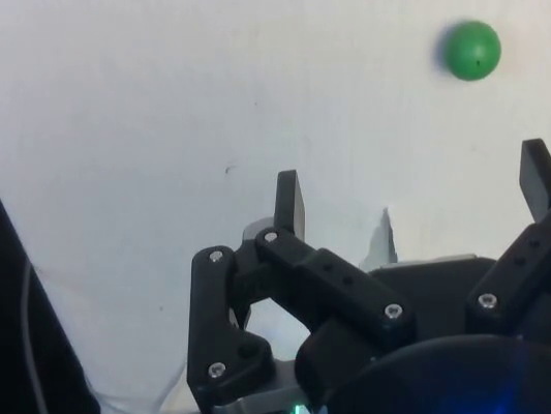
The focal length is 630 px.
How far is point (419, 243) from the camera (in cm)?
65.0
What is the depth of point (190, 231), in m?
0.639
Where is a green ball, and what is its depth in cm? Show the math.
Pixel: (471, 49)
Opposite edges: (472, 21), (472, 80)
Apparent size = 80 - 21 = 59 px
Physical size ≈ 4.3 cm
Depth = focal length × physical size / apparent size = 630 × 4.3 / 59 = 45.9 cm
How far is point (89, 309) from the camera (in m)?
0.716
